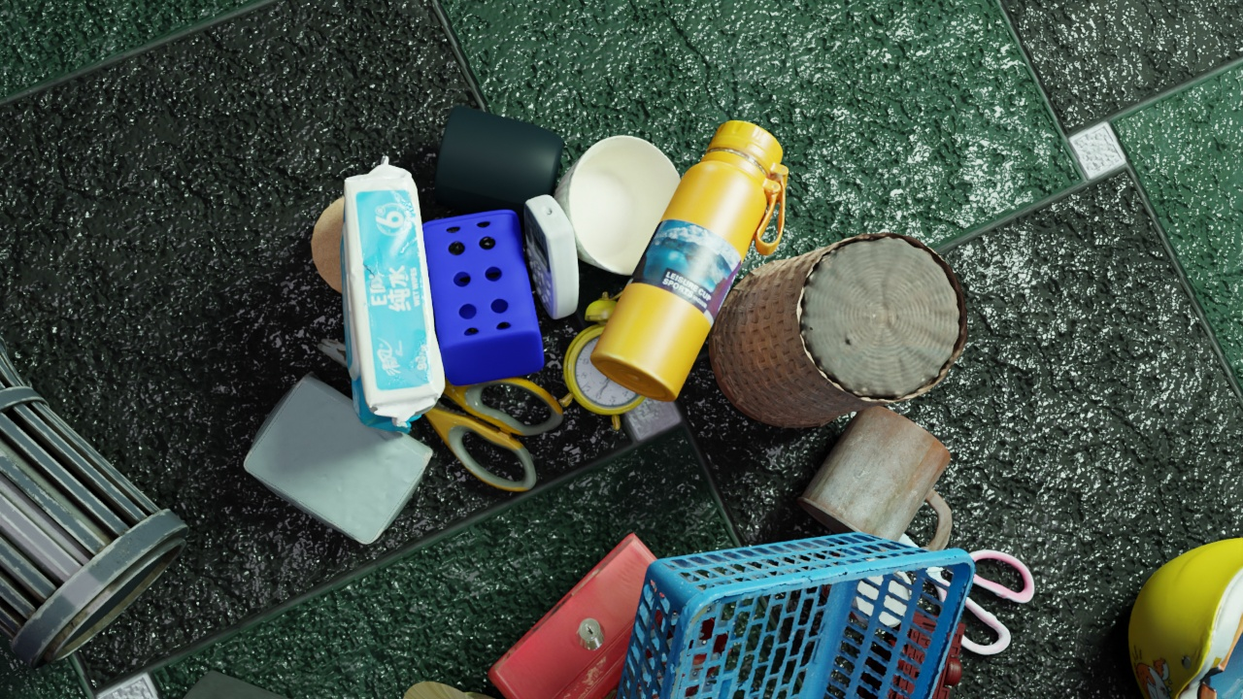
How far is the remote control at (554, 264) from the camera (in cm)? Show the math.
Edges: (544, 194), (559, 319)
Actual size parallel to the image plane ~ 10.5 cm
Size in pixels = sqrt((559 - 544)**2 + (319 - 194)**2) = 126 px
Focal length ~ 890 px
Distance from the camera = focal length * actual size / size in pixels = 890 * 10.5 / 126 = 74.2 cm
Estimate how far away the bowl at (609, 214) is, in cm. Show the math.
Edges: (644, 140), (579, 258)
Actual size parallel to the image plane ~ 11.6 cm
Size in pixels = sqrt((644 - 579)**2 + (258 - 140)**2) = 135 px
Distance from the camera = focal length * actual size / size in pixels = 890 * 11.6 / 135 = 76.5 cm
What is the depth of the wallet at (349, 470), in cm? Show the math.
Edges: (267, 418), (406, 504)
Actual size parallel to the image plane ~ 13.7 cm
Size in pixels = sqrt((406 - 267)**2 + (504 - 418)**2) = 163 px
Distance from the camera = focal length * actual size / size in pixels = 890 * 13.7 / 163 = 74.8 cm
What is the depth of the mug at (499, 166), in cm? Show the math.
Edges: (437, 159), (561, 159)
Actual size parallel to the image plane ~ 10.7 cm
Size in pixels = 561 - 437 = 124 px
Distance from the camera = focal length * actual size / size in pixels = 890 * 10.7 / 124 = 76.8 cm
